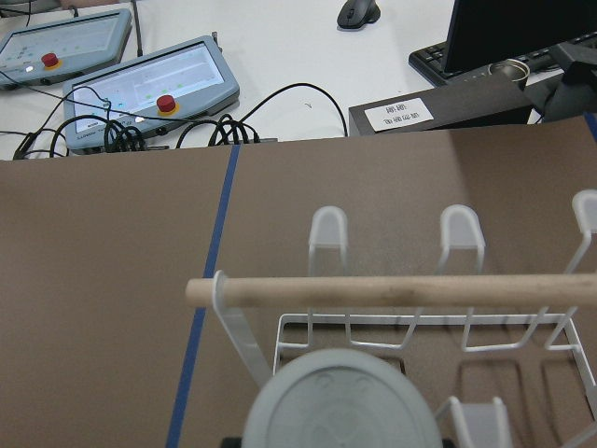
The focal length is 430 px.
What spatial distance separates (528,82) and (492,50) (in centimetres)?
22.2

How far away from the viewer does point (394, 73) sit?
75.3 centimetres

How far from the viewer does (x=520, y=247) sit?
0.388 metres

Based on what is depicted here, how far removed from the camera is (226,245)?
0.432 m

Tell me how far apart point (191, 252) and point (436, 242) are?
238mm

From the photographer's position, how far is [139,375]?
0.359 m

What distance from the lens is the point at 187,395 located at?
1.127 feet

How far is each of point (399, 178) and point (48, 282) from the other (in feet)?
1.227

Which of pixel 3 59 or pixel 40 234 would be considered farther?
pixel 3 59

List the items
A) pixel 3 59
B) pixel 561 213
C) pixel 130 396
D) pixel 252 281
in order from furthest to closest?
pixel 3 59
pixel 561 213
pixel 130 396
pixel 252 281

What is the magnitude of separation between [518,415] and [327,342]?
0.145m

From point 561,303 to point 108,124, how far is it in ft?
1.892

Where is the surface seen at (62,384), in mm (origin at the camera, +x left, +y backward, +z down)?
(199, -362, 136)

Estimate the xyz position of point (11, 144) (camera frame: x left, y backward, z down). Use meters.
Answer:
(0.514, -0.768, -0.140)

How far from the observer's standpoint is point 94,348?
1.246 feet

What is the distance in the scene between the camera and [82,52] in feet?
2.905

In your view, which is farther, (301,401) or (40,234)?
(40,234)

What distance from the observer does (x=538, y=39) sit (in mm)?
508

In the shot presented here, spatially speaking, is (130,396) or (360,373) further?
(130,396)

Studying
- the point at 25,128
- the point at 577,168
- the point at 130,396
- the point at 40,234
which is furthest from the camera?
the point at 25,128

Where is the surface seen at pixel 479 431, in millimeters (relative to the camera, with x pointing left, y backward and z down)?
(-67, -160, 78)

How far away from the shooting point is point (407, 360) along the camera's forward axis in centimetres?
33.8

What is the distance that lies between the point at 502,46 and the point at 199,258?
1.372 feet
